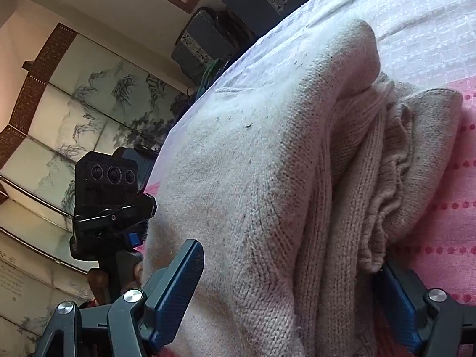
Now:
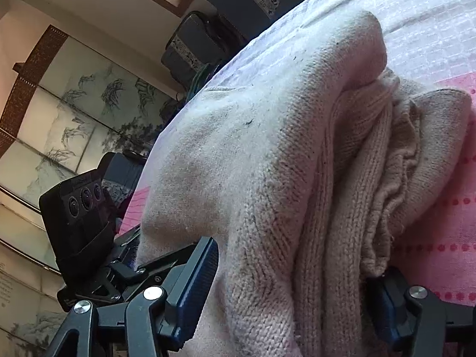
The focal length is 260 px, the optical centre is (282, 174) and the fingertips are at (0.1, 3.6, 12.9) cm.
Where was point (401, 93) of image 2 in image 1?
[396, 96]
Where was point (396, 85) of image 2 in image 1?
[390, 89]
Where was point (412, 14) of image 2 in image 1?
[413, 16]
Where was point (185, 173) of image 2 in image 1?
[191, 171]
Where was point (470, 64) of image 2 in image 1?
[466, 70]
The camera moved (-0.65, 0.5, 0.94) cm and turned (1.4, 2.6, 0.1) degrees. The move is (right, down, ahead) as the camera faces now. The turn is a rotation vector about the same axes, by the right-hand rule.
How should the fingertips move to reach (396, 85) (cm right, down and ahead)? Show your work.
Same point in image 1: (390, 89)
Lens distortion: too large to triangulate
Estimated depth: about 11.6 cm
Right of the camera: about 5.7 cm
Down from the camera: about -4.5 cm
From the fingertips = (right, down, depth) - fingertips = (5.7, -4.5, 11.6) - (0.1, 3.6, 12.9) = (5.6, -8.1, -1.3) cm
Would the fingertips close on that exact spot? no
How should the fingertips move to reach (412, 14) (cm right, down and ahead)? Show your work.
Same point in image 1: (413, 16)
Lens distortion: too large to triangulate
Estimated depth: about 16.4 cm
Right of the camera: about 10.7 cm
Down from the camera: about -13.2 cm
From the fingertips = (right, down, depth) - fingertips = (10.7, -13.2, 16.4) - (0.1, 3.6, 12.9) = (10.6, -16.8, 3.5) cm
Would the fingertips close on that exact spot? no
